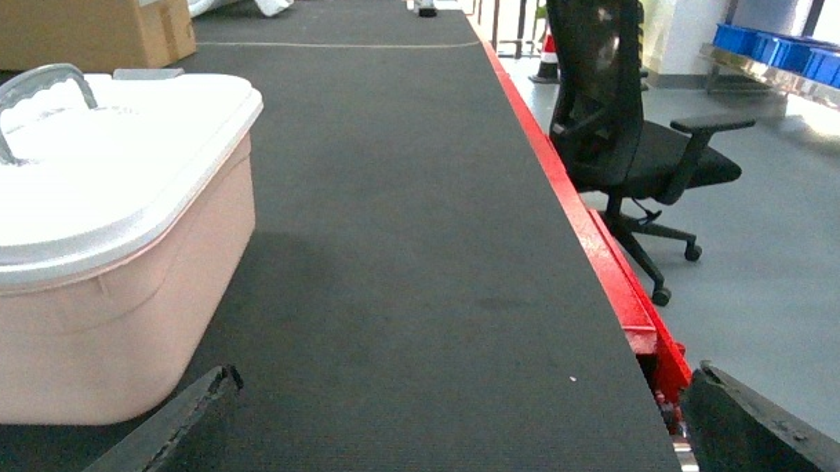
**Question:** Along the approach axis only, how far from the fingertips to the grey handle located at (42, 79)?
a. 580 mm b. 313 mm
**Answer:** b.

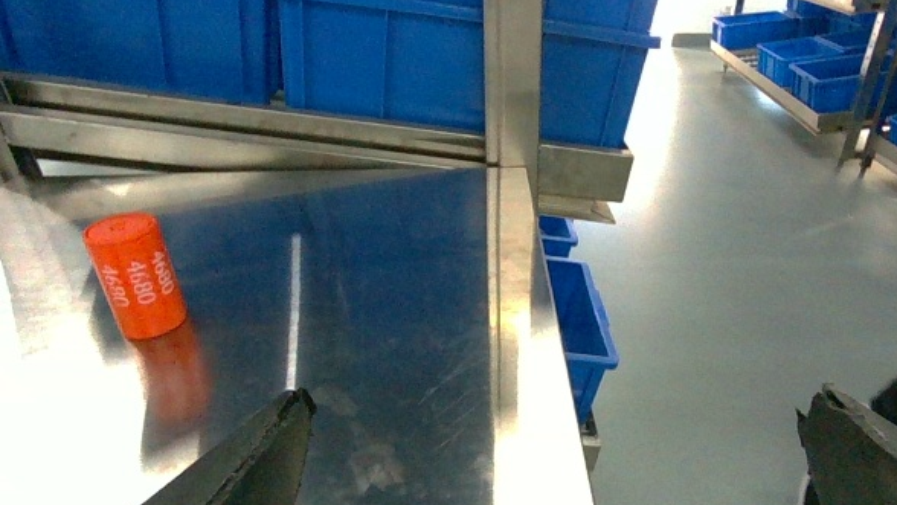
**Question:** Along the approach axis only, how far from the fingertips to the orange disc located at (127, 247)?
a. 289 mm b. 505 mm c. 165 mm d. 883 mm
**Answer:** a.

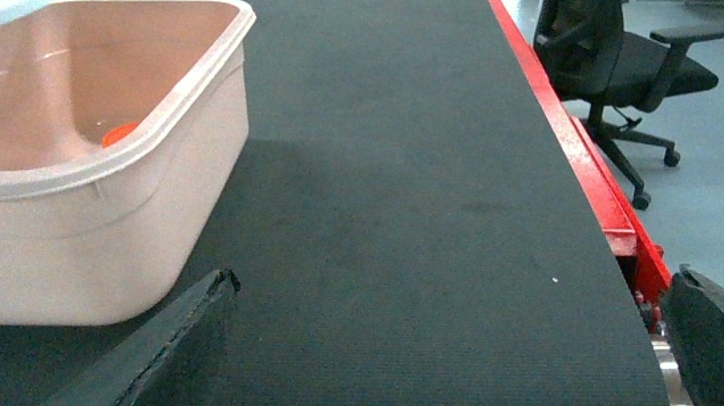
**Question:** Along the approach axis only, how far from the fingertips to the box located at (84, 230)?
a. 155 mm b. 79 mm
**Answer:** a.

